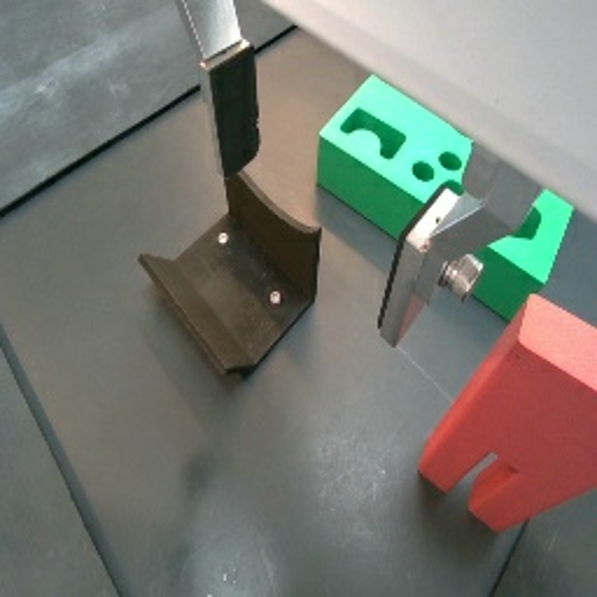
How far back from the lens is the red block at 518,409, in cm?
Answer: Looks like 18 cm.
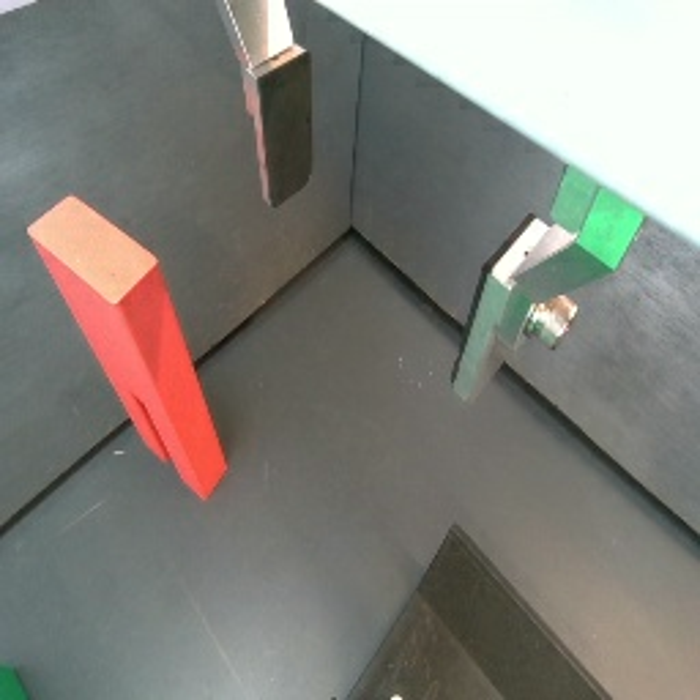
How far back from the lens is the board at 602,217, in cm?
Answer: Looks like 8 cm.
